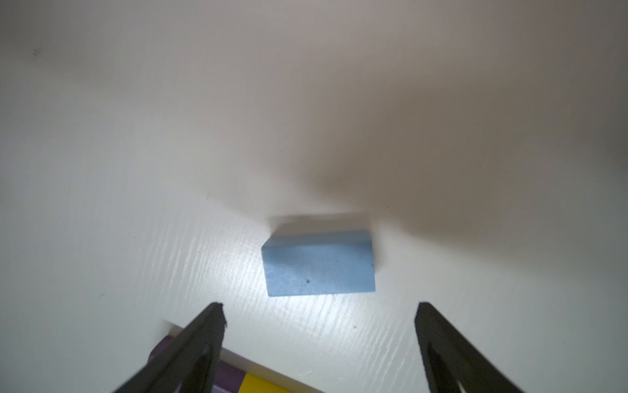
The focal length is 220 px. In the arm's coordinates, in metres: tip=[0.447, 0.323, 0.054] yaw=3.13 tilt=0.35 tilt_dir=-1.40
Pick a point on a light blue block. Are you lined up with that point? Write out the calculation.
Light blue block: at (320, 265)
Spot straight below the gripper: (320, 285)
Gap right in the image ~ 0.000 m
Gap up in the image ~ 0.011 m
Image right, in the arm's axes = (cos(yaw), sin(yaw)) = (cos(3.13), sin(3.13)) = (-1.000, 0.012)
Image up, in the arm's axes = (-sin(yaw), cos(yaw)) = (-0.012, -1.000)
Move = gap right * image right + gap up * image up = 0.000 * (-1.000, 0.012) + 0.011 * (-0.012, -1.000) = (0.000, -0.011) m
New position = tip + move = (0.447, 0.323) + (0.000, -0.011) = (0.447, 0.312) m
Length of the move = sqrt(0.000**2 + (-0.011)**2) = 0.011 m
Lined up (within 0.02 m)? 0.011 < 0.02, so yes
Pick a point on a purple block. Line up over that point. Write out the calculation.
Purple block: at (233, 377)
Spot straight below the gripper: (320, 285)
Gap right in the image ~ -0.058 m
Gap up in the image ~ -0.068 m
Image right, in the arm's axes = (cos(yaw), sin(yaw)) = (cos(3.13), sin(3.13)) = (-1.000, 0.012)
Image up, in the arm's axes = (-sin(yaw), cos(yaw)) = (-0.012, -1.000)
Move = gap right * image right + gap up * image up = -0.058 * (-1.000, 0.012) + (-0.068) * (-0.012, -1.000) = (0.059, 0.067) m
New position = tip + move = (0.447, 0.323) + (0.059, 0.067) = (0.506, 0.390) m
Length of the move = sqrt(0.059**2 + 0.067**2) = 0.089 m
Already lined up (within 0.02 m)? 0.089 >= 0.02, so no
